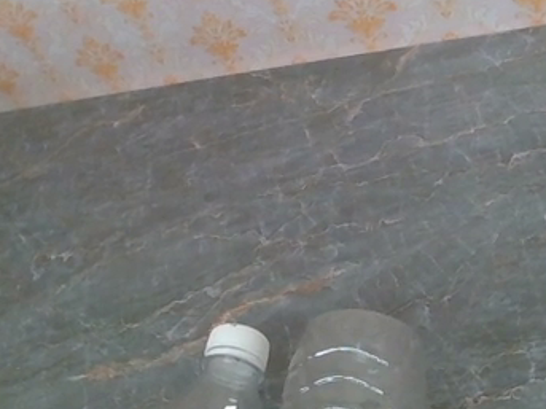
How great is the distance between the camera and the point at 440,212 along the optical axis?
0.39 meters

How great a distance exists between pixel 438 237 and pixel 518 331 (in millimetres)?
77

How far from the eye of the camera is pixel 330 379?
0.893 ft

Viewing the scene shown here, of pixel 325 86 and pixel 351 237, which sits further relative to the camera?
pixel 325 86

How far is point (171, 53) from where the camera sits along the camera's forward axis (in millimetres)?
611

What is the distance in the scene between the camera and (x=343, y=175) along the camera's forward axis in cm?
44.5

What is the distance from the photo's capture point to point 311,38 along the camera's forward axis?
558 mm

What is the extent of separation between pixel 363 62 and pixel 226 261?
22.3 centimetres

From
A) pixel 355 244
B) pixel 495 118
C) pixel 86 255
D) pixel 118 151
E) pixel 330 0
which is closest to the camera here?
pixel 355 244

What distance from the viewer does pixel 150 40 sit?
60.7cm

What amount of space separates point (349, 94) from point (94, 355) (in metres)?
0.27

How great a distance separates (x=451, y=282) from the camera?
0.35 metres

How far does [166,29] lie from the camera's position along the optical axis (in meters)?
0.59

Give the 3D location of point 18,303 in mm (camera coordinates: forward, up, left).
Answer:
(472, -71, 186)

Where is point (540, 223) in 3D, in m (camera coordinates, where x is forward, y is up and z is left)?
(0.359, -0.011, -0.156)

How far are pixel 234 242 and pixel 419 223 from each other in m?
0.13

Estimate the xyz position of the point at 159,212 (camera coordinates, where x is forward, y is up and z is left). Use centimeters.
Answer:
(48.9, -0.5, 8.7)

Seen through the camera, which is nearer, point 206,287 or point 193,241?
point 206,287

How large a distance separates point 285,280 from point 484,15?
283mm

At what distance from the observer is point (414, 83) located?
48.9 cm

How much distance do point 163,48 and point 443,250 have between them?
36.7 centimetres

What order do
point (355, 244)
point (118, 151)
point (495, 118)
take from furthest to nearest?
point (118, 151) → point (495, 118) → point (355, 244)

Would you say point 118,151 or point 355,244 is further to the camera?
point 118,151
